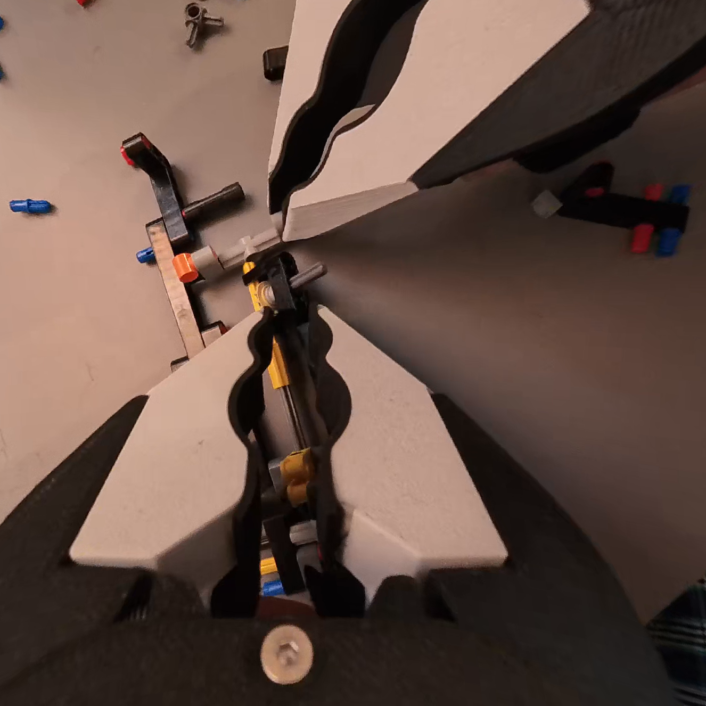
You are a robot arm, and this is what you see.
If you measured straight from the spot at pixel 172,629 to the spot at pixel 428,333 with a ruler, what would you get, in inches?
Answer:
about 5.2 in
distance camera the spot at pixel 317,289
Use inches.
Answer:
about 6.5 in
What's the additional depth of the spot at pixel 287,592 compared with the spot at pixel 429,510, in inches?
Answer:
about 3.0 in
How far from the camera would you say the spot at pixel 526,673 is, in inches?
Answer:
about 2.0 in
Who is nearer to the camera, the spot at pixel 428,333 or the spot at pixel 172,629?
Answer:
the spot at pixel 172,629
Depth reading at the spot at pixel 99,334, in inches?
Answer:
about 6.5 in
